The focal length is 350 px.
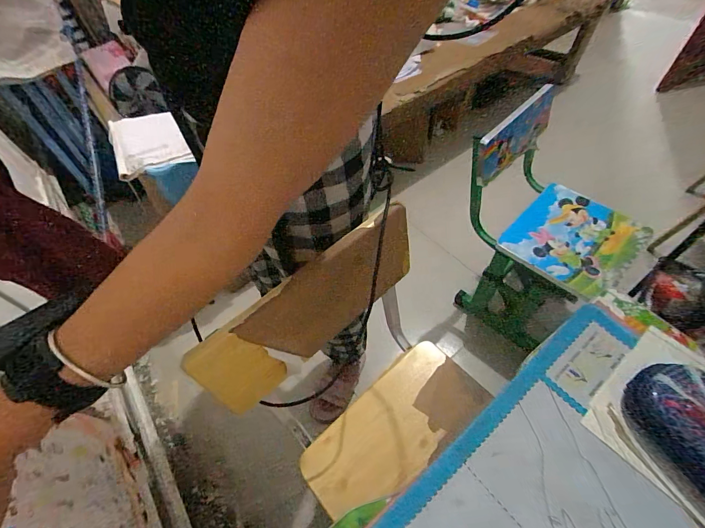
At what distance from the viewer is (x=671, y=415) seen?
392mm

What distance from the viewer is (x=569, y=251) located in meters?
0.85

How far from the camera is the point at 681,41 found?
169.4 cm

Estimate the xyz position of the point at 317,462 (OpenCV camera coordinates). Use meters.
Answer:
(-0.059, 0.335, 0.584)

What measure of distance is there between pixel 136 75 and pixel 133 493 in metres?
1.06

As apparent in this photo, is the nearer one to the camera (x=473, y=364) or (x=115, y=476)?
(x=115, y=476)

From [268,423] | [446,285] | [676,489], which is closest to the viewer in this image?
[676,489]

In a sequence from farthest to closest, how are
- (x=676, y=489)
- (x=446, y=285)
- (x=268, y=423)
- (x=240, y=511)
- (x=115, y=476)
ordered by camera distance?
(x=446, y=285)
(x=268, y=423)
(x=240, y=511)
(x=115, y=476)
(x=676, y=489)

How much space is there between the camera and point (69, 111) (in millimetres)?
1308

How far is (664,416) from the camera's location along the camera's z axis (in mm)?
398

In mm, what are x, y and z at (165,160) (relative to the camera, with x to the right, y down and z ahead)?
(-446, -248, 828)

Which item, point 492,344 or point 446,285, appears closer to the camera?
point 492,344

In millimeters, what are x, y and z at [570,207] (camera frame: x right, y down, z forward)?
(586, -153, 934)

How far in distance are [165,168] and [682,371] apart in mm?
1012

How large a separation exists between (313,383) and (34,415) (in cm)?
77.5

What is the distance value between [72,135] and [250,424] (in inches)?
49.89

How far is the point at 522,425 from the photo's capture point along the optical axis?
16.92 inches

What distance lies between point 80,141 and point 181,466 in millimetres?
1242

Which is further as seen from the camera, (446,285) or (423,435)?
(446,285)

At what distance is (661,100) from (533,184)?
1.43 meters

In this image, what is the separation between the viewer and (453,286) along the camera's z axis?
1172 millimetres

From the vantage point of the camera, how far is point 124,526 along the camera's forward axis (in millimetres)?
489

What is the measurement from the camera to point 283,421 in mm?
1004
